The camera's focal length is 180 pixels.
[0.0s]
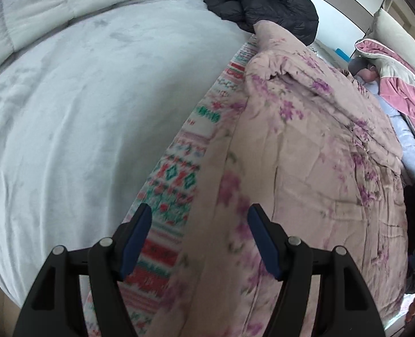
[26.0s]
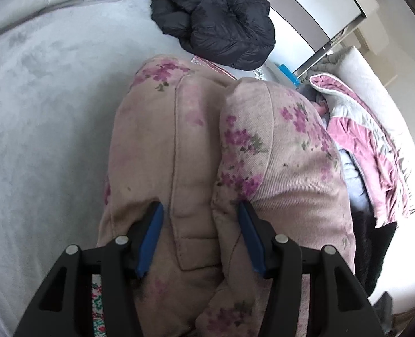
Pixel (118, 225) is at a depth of 9 cm.
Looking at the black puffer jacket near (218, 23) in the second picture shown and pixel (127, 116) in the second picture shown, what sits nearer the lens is pixel (127, 116) in the second picture shown.
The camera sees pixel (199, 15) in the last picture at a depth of 33 cm.
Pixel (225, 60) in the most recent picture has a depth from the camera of 46 cm.
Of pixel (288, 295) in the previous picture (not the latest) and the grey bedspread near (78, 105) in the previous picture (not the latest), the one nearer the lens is pixel (288, 295) in the previous picture (not the latest).
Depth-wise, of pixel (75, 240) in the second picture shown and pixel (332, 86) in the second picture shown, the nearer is pixel (75, 240) in the second picture shown.
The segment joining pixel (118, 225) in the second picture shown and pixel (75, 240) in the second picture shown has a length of 8 cm.
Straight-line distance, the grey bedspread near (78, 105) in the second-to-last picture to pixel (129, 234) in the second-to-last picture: 19 cm.
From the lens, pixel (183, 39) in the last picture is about 39 cm away.
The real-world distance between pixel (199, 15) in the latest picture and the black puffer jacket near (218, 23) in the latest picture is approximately 5 cm.
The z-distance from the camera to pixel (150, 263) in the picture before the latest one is 12 cm.
